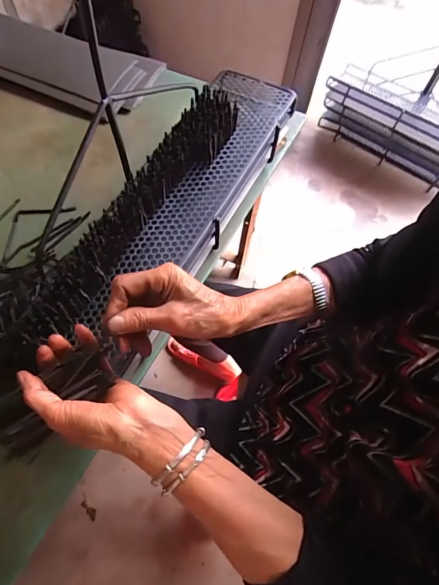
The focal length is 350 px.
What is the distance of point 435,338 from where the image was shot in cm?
26.5

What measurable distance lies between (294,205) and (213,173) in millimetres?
970

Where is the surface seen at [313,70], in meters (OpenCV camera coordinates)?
(0.448, -1.088, 1.876)

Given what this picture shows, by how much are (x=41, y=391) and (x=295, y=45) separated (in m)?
1.885

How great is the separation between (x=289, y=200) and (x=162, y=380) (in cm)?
87.3

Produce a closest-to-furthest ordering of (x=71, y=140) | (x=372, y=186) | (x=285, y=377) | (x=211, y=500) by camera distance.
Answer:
(x=211, y=500) < (x=285, y=377) < (x=71, y=140) < (x=372, y=186)

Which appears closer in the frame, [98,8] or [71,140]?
[71,140]

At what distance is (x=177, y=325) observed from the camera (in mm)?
314

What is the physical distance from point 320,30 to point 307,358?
1739 mm

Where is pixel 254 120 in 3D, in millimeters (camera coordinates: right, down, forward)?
(50, -270, 587)

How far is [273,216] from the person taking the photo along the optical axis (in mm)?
1454

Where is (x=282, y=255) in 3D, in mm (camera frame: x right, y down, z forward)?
(232, -134, 1401)

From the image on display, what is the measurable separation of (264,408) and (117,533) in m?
0.722

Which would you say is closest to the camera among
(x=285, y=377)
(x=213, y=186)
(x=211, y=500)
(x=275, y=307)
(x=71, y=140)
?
(x=211, y=500)

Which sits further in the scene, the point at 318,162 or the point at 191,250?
the point at 318,162

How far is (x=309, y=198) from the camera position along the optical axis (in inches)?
56.92

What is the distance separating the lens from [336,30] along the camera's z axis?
1.807m

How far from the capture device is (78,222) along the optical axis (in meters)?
0.598

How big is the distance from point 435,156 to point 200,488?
4.588ft

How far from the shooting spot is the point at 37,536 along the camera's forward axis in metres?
0.386

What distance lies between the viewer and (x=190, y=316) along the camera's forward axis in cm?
32.0

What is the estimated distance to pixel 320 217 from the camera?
142.6 centimetres

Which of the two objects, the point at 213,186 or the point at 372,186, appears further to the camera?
the point at 372,186
